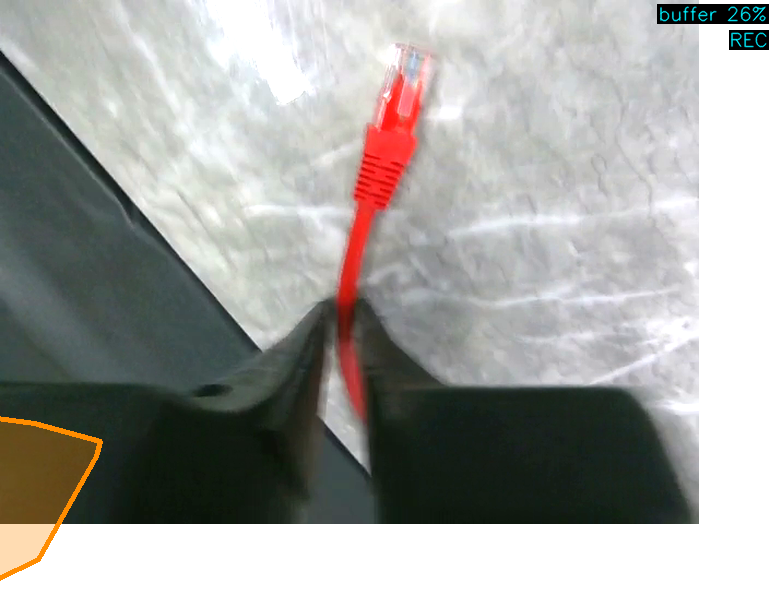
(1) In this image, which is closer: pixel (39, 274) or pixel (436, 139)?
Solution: pixel (436, 139)
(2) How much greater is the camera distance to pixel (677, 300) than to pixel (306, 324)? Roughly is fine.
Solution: 2 cm
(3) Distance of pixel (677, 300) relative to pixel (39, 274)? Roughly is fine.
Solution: 22 cm
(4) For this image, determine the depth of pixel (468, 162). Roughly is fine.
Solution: 13 cm
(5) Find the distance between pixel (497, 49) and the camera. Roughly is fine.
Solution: 11 cm
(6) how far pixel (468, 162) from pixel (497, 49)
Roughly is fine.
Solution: 3 cm
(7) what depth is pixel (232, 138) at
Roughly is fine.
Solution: 13 cm
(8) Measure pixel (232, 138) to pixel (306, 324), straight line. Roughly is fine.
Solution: 6 cm
